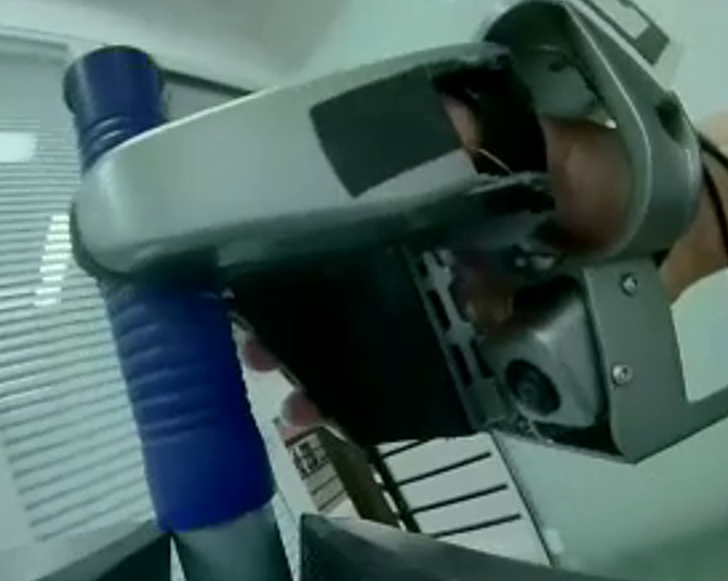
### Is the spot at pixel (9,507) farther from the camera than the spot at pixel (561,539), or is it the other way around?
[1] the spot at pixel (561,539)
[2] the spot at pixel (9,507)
[1] the spot at pixel (561,539)

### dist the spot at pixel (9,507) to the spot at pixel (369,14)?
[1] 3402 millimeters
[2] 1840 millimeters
[2] 1840 millimeters

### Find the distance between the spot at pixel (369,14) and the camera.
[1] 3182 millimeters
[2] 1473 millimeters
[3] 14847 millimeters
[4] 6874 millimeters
[2] 1473 millimeters

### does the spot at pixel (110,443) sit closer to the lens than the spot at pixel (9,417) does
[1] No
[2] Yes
[1] No

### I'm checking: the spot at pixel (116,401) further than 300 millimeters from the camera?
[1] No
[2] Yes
[2] Yes

